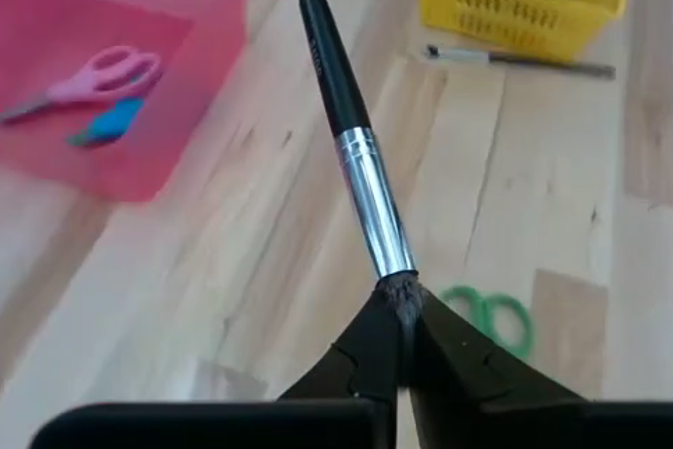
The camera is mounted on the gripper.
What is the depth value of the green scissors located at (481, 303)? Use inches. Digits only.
10.6
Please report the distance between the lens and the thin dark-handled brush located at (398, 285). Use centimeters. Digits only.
10.2
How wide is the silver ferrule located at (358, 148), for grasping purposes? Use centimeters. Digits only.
1.0
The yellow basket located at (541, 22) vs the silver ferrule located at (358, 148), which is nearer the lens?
silver ferrule
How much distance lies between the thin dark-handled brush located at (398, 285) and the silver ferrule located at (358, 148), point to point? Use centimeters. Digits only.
4.2
